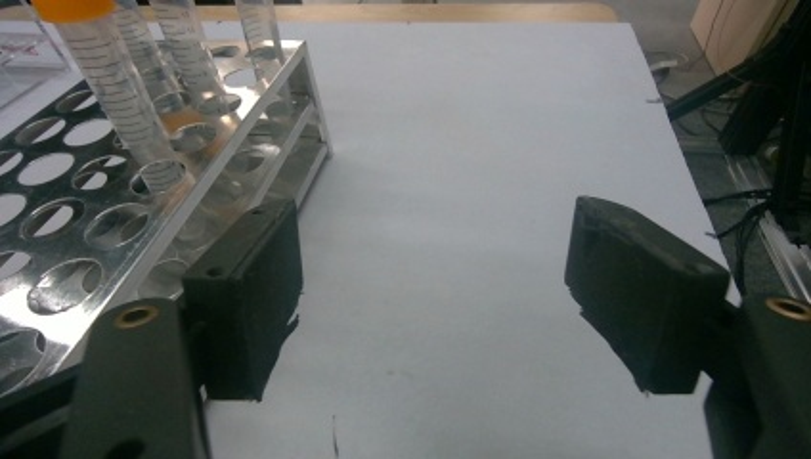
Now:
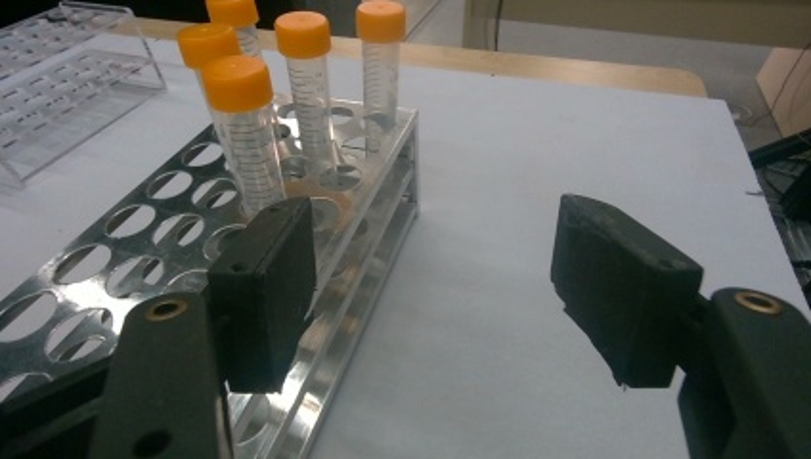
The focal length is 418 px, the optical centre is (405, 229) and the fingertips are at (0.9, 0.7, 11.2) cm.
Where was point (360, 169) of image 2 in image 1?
[242, 96]
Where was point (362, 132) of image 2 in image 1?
[247, 65]
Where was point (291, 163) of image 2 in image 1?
[170, 99]
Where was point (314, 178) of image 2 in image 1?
[194, 109]
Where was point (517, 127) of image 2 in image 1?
[431, 66]
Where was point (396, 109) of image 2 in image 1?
[281, 42]
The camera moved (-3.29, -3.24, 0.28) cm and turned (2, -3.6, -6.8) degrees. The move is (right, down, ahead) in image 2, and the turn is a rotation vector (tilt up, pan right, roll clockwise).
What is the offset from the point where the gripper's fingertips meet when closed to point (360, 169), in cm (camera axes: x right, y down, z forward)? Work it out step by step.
In image 1: (242, 96)
Lens distortion: small
With the camera's turn undone = (242, 96) rotated by (-2, 3.6, 6.8) degrees = (288, 98)
Disparity in x = 288 - 360 = -72 px
Pixels from centre = 288 - 405 = -117 px
Depth = (focal length * move right - pixels from centre * move ahead) / disparity = (418 * (-3.29) - (-117) * 0.28) / (-72) = (-1375.22 - (-32.76)) / (-72) = -1342.46 / (-72) = 18.6 cm
Right of the camera = (x - centre x) * depth / focal length = (360 - 405) * 18.6 / 418 = -2.0 cm
Down from the camera = (y - centre y) * depth / focal length = (169 - 229) * 18.6 / 418 = -2.7 cm
Offset = (right, down, depth) - fingertips = (-2.0, -2.7, 18.6) - (0.9, 0.7, 11.2) = (-2.9, -3.4, 7.4) cm
Is that point where the fingertips would close? no
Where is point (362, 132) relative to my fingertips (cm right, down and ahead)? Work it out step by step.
In image 1: (247, 65)
Lens distortion: small
With the camera's turn undone = (247, 65) rotated by (-2, 3.6, 6.8) degrees = (297, 69)
Disparity in x = 297 - 362 = -65 px
Pixels from centre = 297 - 405 = -108 px
Depth = (focal length * move right - pixels from centre * move ahead) / disparity = (418 * (-3.29) - (-108) * 0.28) / (-65) = (-1375.22 - (-30.24)) / (-65) = -1344.98 / (-65) = 20.7 cm
Right of the camera = (x - centre x) * depth / focal length = (362 - 405) * 20.7 / 418 = -2.1 cm
Down from the camera = (y - centre y) * depth / focal length = (132 - 229) * 20.7 / 418 = -4.8 cm
Offset = (right, down, depth) - fingertips = (-2.1, -4.8, 20.7) - (0.9, 0.7, 11.2) = (-3.0, -5.5, 9.5) cm
Is that point where the fingertips would close? no
